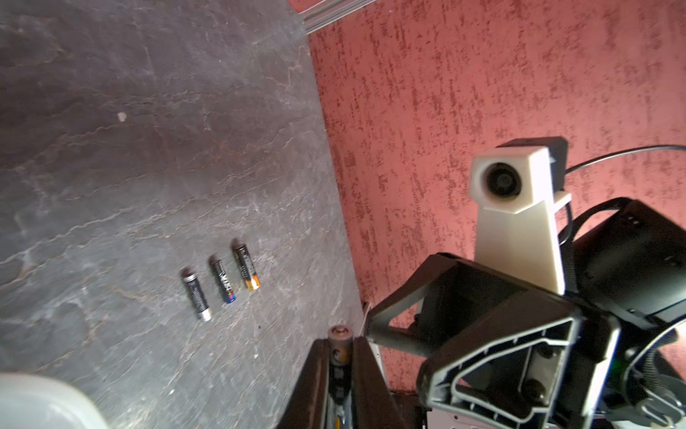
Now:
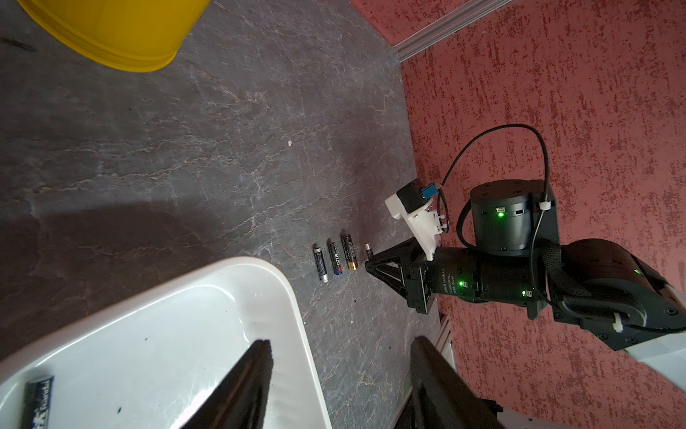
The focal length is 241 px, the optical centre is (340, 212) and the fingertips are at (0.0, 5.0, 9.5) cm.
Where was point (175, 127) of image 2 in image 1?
out of view
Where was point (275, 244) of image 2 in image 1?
[95, 287]
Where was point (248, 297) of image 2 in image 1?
out of view
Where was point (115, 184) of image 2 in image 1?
out of view
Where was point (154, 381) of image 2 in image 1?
out of view
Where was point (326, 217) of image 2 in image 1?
[205, 226]
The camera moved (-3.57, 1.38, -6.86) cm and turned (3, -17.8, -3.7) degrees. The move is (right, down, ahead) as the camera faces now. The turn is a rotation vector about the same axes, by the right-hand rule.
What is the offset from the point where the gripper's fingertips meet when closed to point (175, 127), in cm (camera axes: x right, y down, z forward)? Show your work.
Match in image 1: out of view, so can't triangulate
Depth by eye ~ 19.8 cm
Right of the camera ~ -13.6 cm
Down from the camera ~ -6.6 cm
Offset = (right, down, depth) - fingertips = (-13.6, -6.6, 19.8) - (0.0, 5.0, 9.5) = (-13.6, -11.6, 10.3) cm
Between the fingers? no
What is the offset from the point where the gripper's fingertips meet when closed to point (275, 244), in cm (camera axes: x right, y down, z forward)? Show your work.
Match in image 1: (95, 287)
Lens distortion: small
Without the rotation = (95, 287) rotated by (-3, 17.8, 3.7) degrees = (208, 273)
Disparity in x = 208 - 275 = -67 px
Pixels from centre = 208 - 340 = -132 px
Depth = (focal length * move right - pixels from centre * move ahead) / disparity = (241 * (-3.57) - (-132) * (-6.86)) / (-67) = (-860.37 - 905.52) / (-67) = -1765.89 / (-67) = 26.4 cm
Right of the camera ~ -7.1 cm
Down from the camera ~ 3.2 cm
Offset = (right, down, depth) - fingertips = (-7.1, 3.2, 26.4) - (0.0, 5.0, 9.5) = (-7.1, -1.8, 16.9) cm
Between the fingers? no
